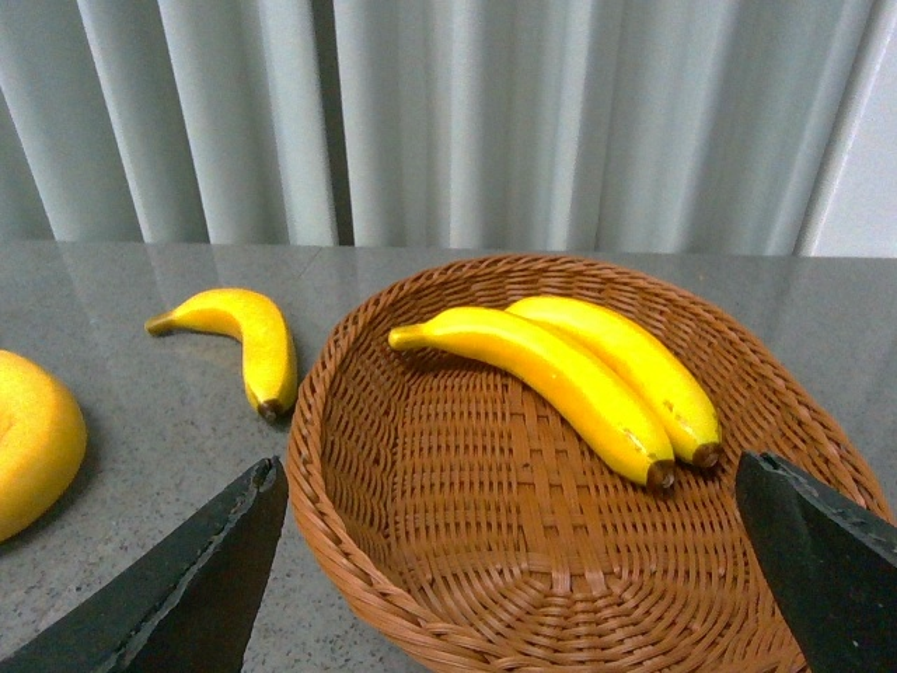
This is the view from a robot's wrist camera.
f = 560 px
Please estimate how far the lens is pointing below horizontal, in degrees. 29
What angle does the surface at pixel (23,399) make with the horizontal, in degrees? 2
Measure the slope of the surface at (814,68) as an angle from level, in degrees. 88
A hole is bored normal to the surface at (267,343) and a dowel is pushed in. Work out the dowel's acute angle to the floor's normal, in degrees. 4
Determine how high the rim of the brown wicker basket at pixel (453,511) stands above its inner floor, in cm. 6
